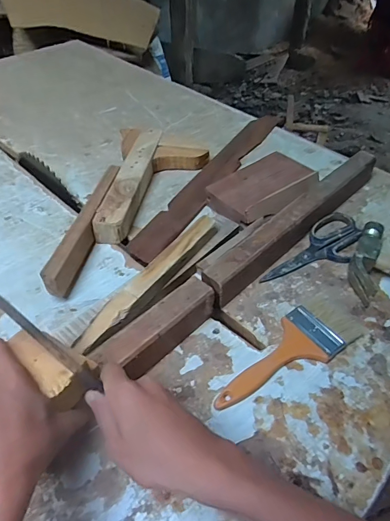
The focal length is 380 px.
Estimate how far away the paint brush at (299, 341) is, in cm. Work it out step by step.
Edge pixels: (216, 410), (342, 309)
Physical span across the view ≈ 17.7 cm
Span in pixels = sqrt((342 - 216)^2 + (410 - 309)^2) = 161 px
Depth = focal length * physical span / span in pixels = 380 * 17.7 / 161 = 41.8 cm
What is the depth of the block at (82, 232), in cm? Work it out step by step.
Edge pixels: (115, 165), (50, 294)
Physical span across the view ≈ 20.1 cm
Span in pixels = sqrt((115 - 50)^2 + (294 - 165)^2) = 144 px
Depth = focal length * physical span / span in pixels = 380 * 20.1 / 144 = 53.0 cm
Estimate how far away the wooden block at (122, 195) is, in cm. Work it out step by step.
Edge pixels: (151, 131), (103, 243)
Physical span across the view ≈ 19.7 cm
Span in pixels = sqrt((151 - 103)^2 + (243 - 131)^2) = 122 px
Depth = focal length * physical span / span in pixels = 380 * 19.7 / 122 = 61.4 cm
